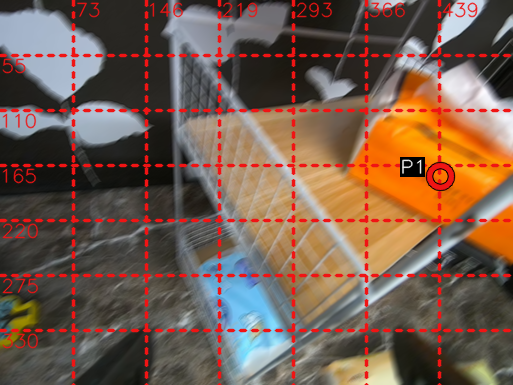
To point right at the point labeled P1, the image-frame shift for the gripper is up.
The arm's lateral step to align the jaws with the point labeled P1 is 5 inches to the right.
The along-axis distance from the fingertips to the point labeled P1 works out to 5 inches.
